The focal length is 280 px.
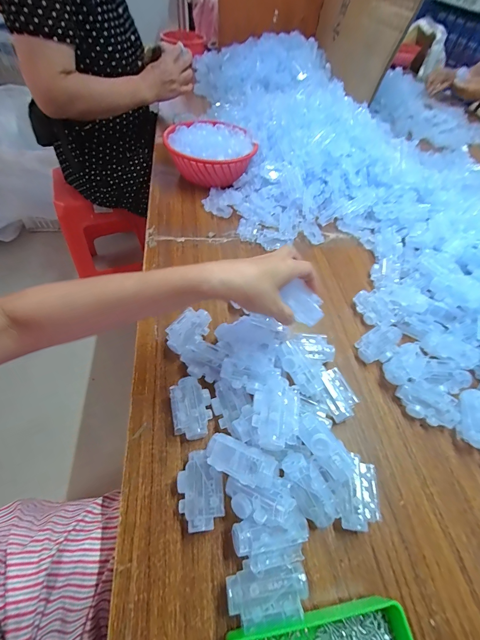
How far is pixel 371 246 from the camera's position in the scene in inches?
21.61

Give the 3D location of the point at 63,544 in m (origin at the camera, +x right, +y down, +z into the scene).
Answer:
(-0.205, 0.261, 0.324)

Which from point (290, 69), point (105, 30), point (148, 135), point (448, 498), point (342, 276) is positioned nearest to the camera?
point (448, 498)

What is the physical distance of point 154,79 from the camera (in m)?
0.698

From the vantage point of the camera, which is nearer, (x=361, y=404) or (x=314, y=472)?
(x=314, y=472)

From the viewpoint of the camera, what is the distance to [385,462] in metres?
0.330

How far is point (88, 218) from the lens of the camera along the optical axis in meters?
0.952

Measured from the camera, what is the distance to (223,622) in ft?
0.797

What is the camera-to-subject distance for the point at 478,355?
395 mm

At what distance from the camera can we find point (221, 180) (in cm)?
60.8

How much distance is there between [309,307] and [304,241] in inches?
9.47

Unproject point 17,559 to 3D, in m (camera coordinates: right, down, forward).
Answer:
(-0.250, 0.268, 0.313)

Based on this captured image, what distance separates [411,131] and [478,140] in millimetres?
192

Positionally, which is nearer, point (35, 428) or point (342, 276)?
point (342, 276)

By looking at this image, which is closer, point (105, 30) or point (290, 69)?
point (105, 30)

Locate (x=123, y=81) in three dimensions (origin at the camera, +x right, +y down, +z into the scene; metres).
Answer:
(-0.284, -0.579, 0.678)

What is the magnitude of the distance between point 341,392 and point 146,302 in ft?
0.835

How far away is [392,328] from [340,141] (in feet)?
1.434

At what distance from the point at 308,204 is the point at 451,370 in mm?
391

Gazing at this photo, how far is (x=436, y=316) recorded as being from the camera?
0.440m

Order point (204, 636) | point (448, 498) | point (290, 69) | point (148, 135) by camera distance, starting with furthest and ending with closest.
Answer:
1. point (290, 69)
2. point (148, 135)
3. point (448, 498)
4. point (204, 636)

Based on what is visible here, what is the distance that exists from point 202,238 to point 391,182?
41.8cm

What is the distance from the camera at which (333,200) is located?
59.8cm
